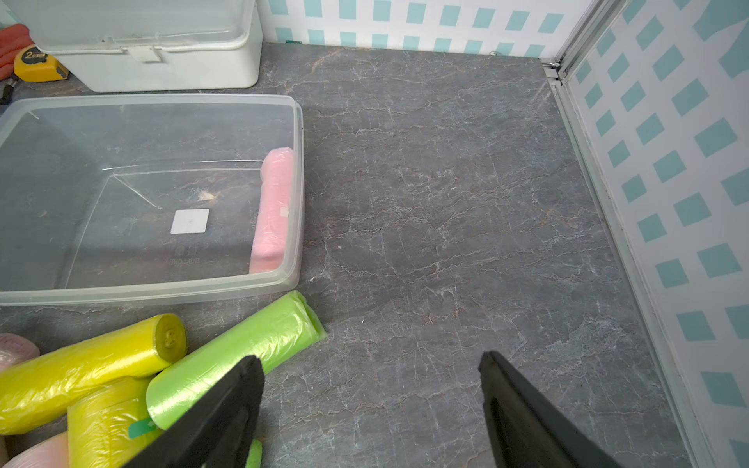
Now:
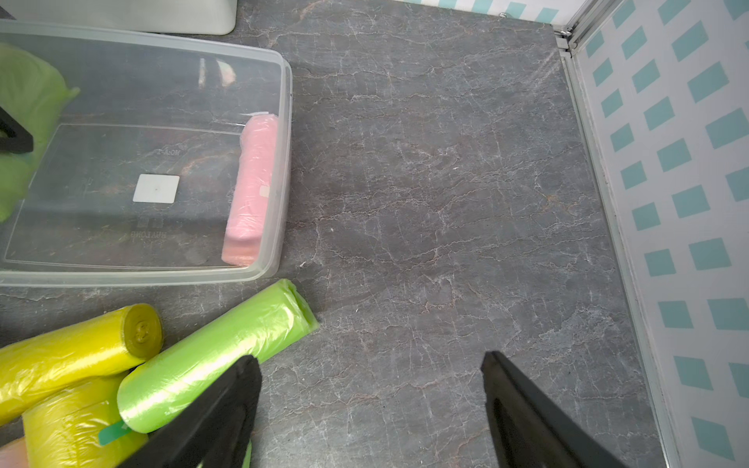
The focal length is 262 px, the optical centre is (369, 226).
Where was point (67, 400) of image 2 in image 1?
[105, 395]
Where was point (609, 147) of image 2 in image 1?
[608, 163]
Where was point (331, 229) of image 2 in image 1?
[339, 247]
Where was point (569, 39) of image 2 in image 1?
[558, 69]
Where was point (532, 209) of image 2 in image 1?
[531, 223]
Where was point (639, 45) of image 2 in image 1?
[623, 69]
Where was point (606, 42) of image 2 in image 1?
[593, 69]
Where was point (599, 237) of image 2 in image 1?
[602, 248]
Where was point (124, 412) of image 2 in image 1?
[151, 408]
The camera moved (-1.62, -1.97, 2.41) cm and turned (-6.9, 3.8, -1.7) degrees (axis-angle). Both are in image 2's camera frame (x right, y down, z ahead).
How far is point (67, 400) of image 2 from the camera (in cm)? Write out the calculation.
Match in image 1: (105, 395)
Lens distortion: small, but non-square pixels can throw off triangulation
Estimated depth ≈ 18.5 cm
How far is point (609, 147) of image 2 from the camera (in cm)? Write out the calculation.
Match in image 1: (608, 163)
Lens distortion: small
Without the rotation = (608, 163) rotated by (6.9, -3.8, 1.7) degrees = (587, 140)
Shift in x = 587 − 609 = -22 px
Pixels from centre = 587 − 369 = 218 px
Depth = (focal length × move right − pixels from centre × move ahead) / shift = (262 × (-1.62) − 218 × 2.41) / (-22) = (-424.44 − 525.38) / (-22) = -949.82 / (-22) = 43.2 cm
